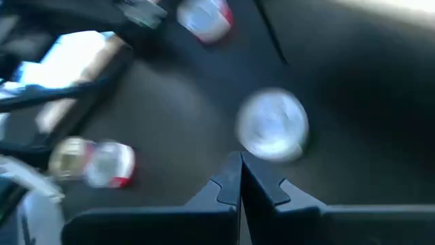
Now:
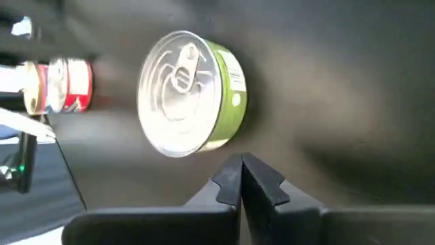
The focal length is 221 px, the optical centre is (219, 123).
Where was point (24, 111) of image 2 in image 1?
[37, 169]
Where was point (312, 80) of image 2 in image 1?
hidden
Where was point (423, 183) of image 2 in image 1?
out of view
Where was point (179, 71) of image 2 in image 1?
hidden
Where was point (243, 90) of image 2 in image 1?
hidden
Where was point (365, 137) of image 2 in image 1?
out of view
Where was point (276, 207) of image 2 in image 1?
on the gripper
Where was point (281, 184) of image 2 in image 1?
on the gripper
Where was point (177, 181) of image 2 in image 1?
out of view
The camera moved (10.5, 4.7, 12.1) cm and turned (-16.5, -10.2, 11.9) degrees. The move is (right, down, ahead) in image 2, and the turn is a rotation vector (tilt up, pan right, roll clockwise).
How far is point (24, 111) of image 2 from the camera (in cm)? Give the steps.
Same point in image 1: (37, 169)
Lens distortion: small
With the camera's turn undone = (37, 169) rotated by (16.5, 10.2, -11.9) degrees = (105, 131)
Parallax in x = 105 − 24 = 81 px
Pixels from centre = 105 − 219 = -114 px
Depth = (focal length × move right − pixels from centre × move ahead) ÷ parallax = (221 × 10.5 − (-114) × 12.1) ÷ 81 = (2320.5 − (-1379.4)) ÷ 81 = 3699.9 ÷ 81 = 45.7 cm
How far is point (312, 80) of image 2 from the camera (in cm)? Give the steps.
Same point in image 1: hidden, so can't triangulate
Depth ≈ 13.1 cm
